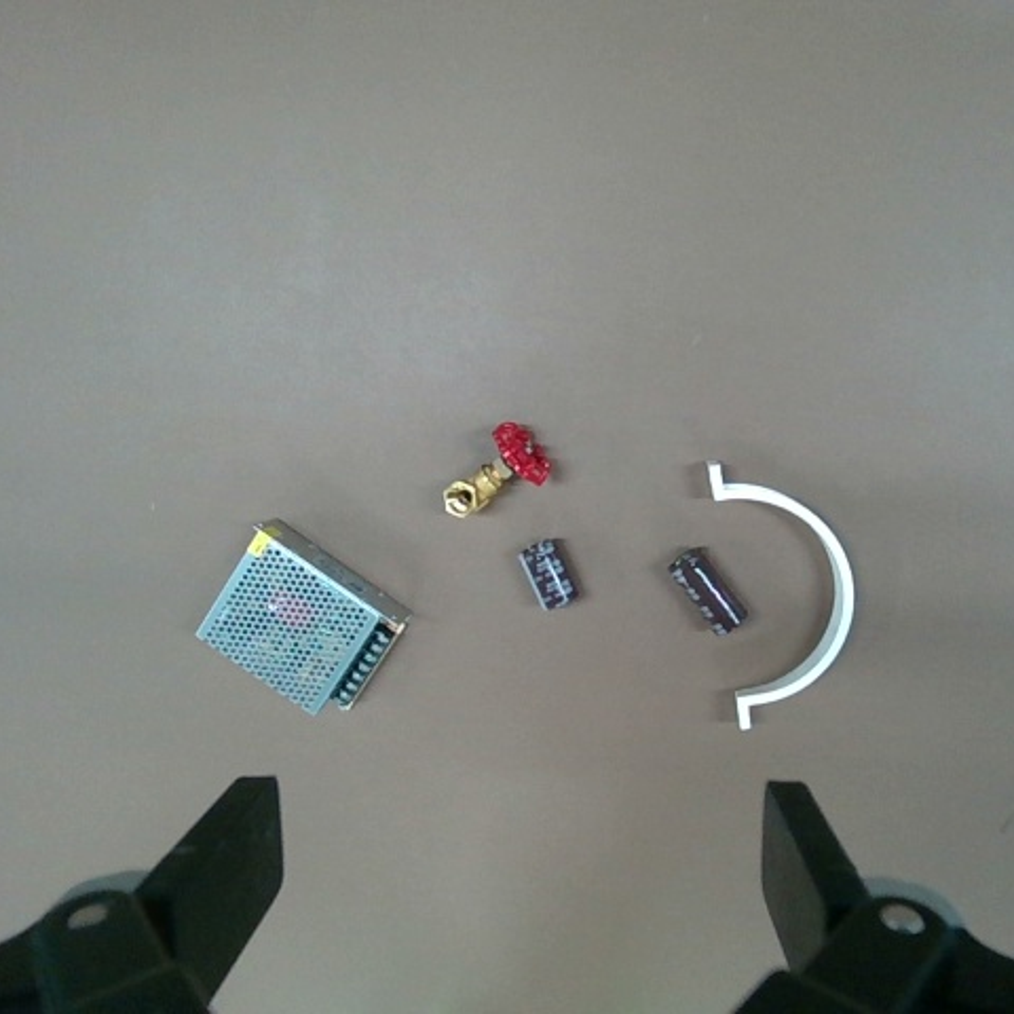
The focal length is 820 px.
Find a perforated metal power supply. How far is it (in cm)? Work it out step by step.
Pixel: (296, 617)
Edge pixels: (232, 574), (374, 670)
Apparent size = √((374 - 232)² + (670 - 574)²) = 171 px
True size ≈ 12.6 cm
Depth = focal length · true size / apparent size = 820 · 12.6 / 171 = 60.4 cm
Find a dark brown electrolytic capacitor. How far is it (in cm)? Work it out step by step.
Pixel: (696, 575)
Edge pixels: (681, 553), (734, 627)
Apparent size = √((734 - 681)² + (627 - 553)²) = 91 px
True size ≈ 6.6 cm
Depth = focal length · true size / apparent size = 820 · 6.6 / 91 = 59.5 cm
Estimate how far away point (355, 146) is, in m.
0.585
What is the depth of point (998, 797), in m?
0.623
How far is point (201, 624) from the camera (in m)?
0.615
